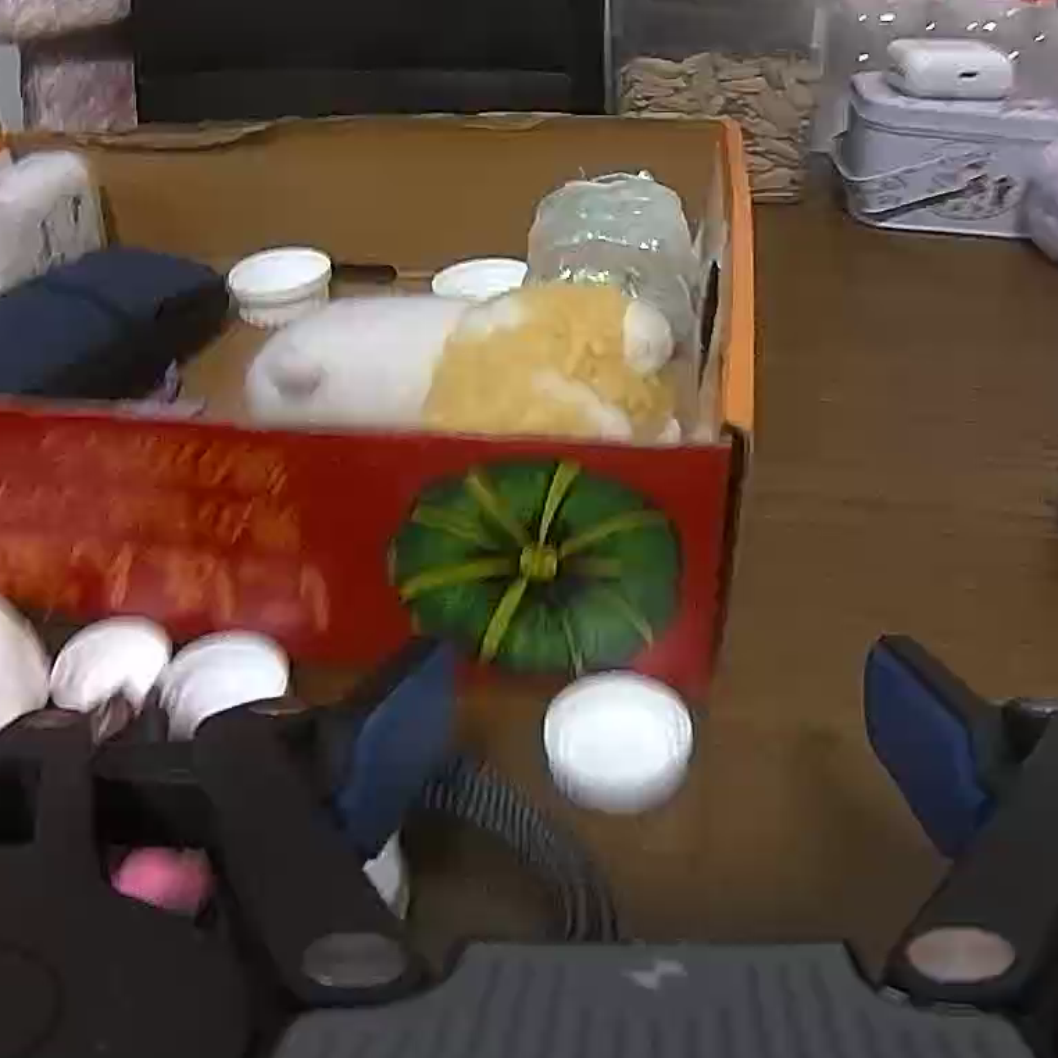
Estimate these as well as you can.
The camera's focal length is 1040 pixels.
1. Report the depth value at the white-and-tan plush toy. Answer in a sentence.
The depth is 249 mm.
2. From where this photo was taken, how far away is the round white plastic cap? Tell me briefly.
Around 200 mm.
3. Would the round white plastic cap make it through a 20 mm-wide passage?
nope
